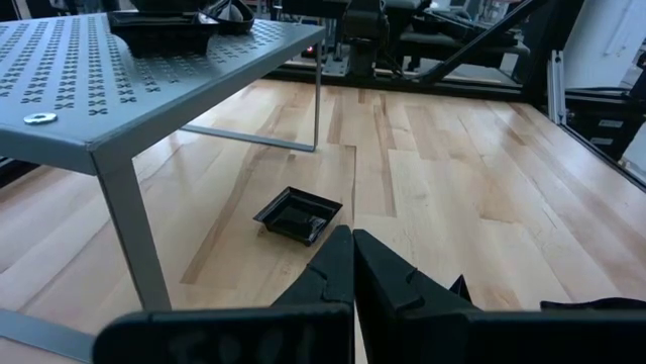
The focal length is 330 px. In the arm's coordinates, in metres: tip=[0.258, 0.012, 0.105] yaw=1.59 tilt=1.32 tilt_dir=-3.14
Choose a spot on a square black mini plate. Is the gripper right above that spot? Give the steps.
Square black mini plate: pixel (297, 215)
Where the gripper would land: below the picture
Gap right in the picture ≈ -0.033 m
Gap up in the picture ≈ 0.192 m
Picture right, in the arm's axes = (cos(yaw), sin(yaw)) = (cos(1.59), sin(1.59)) = (-0.019, 1.000)
Picture up, in the arm's axes = (-sin(yaw), cos(yaw)) = (-1.000, -0.019)
Move = gap right × picture right + gap up × picture up = -0.033 × (-0.019, 1.000) + 0.192 × (-1.000, -0.019) = (-0.191, -0.037) m
New position = tip + move = (0.258, 0.012) + (-0.191, -0.037) = (0.067, -0.025) m
Length of the move = √((-0.191)² + (-0.037)²) = 0.195 m
Lined up (within 0.02 m)? 0.195 ≥ 0.02, so no
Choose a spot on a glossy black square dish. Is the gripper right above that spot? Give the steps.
Glossy black square dish: pixel (157, 33)
Where the gripper would land: below the picture
Gap right in the picture ≈ -0.136 m
Gap up in the picture ≈ 0.175 m
Picture right, in the arm's axes = (cos(yaw), sin(yaw)) = (cos(1.59), sin(1.59)) = (-0.019, 1.000)
Picture up, in the arm's axes = (-sin(yaw), cos(yaw)) = (-1.000, -0.019)
Move = gap right × picture right + gap up × picture up = -0.136 × (-0.019, 1.000) + 0.175 × (-1.000, -0.019) = (-0.172, -0.139) m
New position = tip + move = (0.258, 0.012) + (-0.172, -0.139) = (0.086, -0.127) m
Length of the move = √((-0.172)² + (-0.139)²) = 0.221 m
Lined up (within 0.02 m)? 0.221 ≥ 0.02, so no
